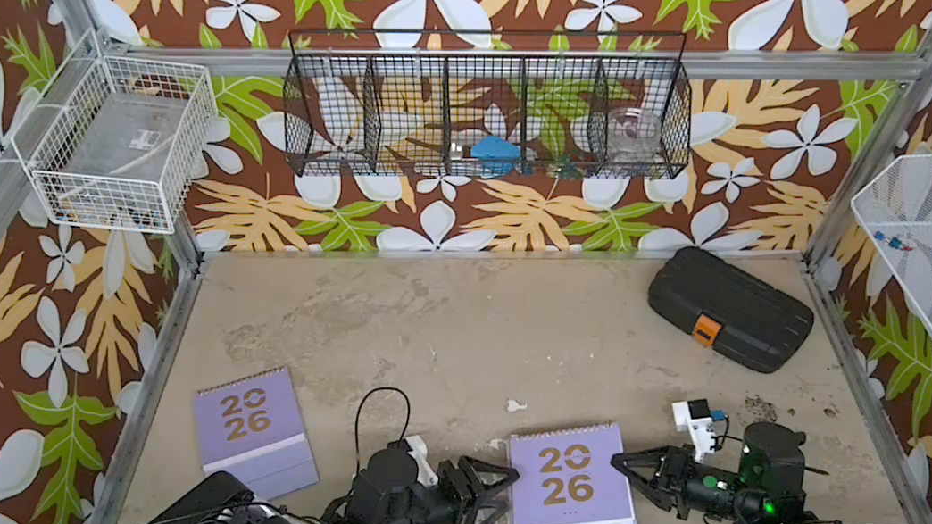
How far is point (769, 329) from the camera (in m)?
1.052
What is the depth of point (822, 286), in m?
1.253
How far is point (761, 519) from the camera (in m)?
0.728
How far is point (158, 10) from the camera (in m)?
0.911
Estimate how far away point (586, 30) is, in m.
0.926
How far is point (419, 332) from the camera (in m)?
1.128
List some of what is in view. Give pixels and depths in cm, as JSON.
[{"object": "blue object in basket", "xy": [498, 157], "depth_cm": 95.6}, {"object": "black tool case orange latch", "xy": [753, 322], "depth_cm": 106.1}, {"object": "black wire basket back", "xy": [372, 103], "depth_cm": 98.8}]
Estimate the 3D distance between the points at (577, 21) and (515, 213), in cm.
36.8
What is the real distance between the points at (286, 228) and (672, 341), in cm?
73.3
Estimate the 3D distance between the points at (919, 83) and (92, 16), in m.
1.186
